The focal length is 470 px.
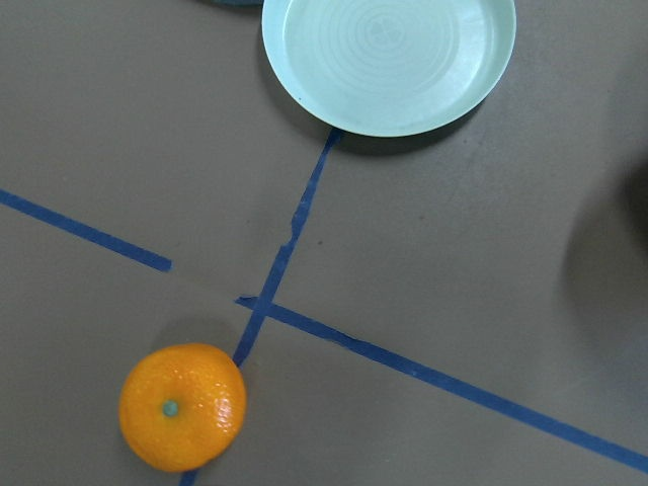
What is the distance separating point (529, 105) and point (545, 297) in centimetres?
14.1

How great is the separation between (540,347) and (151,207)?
0.290 metres

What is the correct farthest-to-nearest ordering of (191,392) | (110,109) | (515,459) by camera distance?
(110,109) > (515,459) > (191,392)

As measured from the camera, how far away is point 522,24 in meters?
0.357

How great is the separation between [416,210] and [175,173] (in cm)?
17.9

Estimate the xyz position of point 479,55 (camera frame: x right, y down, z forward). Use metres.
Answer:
(0.114, -0.138, 0.347)

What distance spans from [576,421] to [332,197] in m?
0.221

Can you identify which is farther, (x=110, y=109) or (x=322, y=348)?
(x=110, y=109)

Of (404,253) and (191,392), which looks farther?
(404,253)

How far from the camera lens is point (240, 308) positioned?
328 mm

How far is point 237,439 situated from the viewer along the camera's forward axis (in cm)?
31.2

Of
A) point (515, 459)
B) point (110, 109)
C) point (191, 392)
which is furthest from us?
point (110, 109)

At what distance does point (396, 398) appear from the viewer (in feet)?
1.027

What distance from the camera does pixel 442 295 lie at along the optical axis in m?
0.324

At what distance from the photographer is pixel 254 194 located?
0.342 metres

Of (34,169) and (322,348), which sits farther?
(34,169)

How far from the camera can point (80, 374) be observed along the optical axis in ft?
1.063

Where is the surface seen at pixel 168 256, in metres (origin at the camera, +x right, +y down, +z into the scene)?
(-0.112, 0.011, 0.336)

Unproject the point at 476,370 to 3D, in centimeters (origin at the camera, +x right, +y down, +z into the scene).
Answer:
(10.1, 8.6, 31.4)

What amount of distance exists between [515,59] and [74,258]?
14.11 inches

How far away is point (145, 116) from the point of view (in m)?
0.357

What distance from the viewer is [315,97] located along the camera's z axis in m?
0.346

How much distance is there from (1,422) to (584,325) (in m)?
0.404
